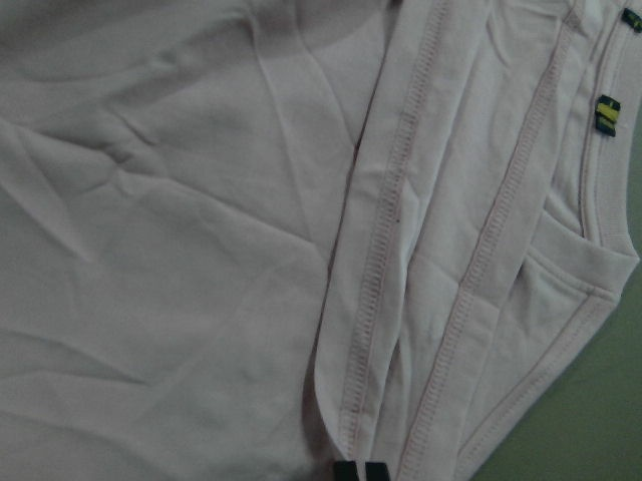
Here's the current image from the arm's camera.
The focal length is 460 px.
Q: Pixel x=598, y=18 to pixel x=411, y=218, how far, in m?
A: 0.130m.
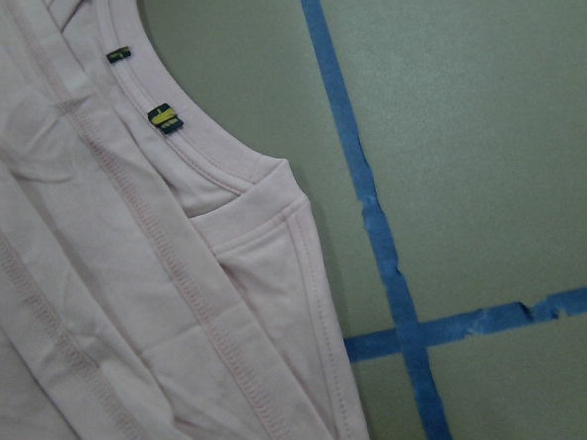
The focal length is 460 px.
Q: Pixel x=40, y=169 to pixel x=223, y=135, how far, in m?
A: 0.089m.
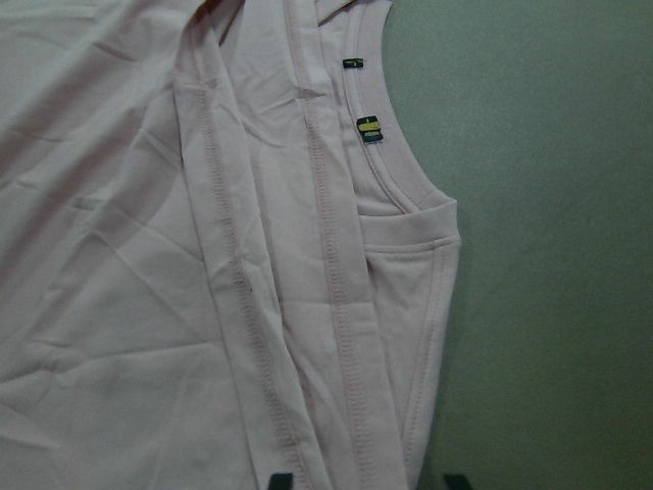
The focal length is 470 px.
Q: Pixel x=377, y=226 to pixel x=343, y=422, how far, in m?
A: 0.095m.
